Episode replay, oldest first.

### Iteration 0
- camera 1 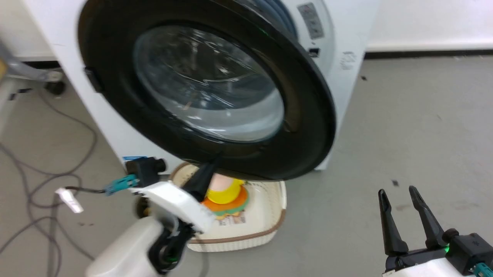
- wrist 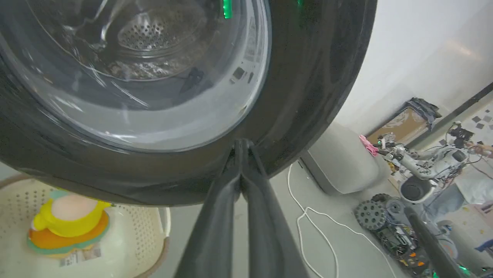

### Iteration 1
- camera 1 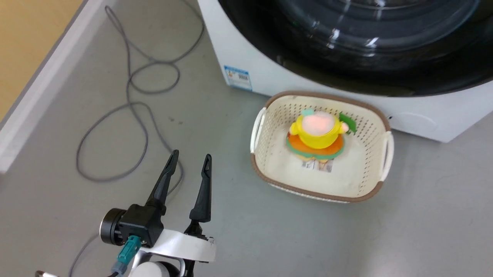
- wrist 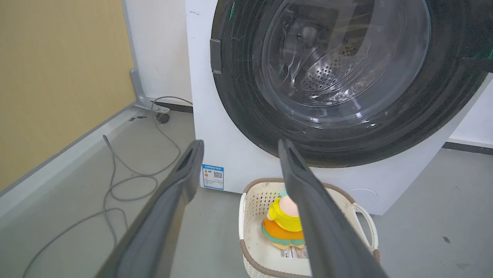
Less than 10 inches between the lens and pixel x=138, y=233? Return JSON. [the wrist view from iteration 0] {"value": false}
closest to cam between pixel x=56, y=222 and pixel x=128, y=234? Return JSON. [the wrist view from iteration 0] {"value": "pixel x=56, y=222"}
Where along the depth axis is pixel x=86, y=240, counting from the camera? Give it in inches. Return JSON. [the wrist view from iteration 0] {"value_in": 15.5}
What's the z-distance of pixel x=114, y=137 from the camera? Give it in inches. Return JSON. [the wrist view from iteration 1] {"value_in": 36.3}
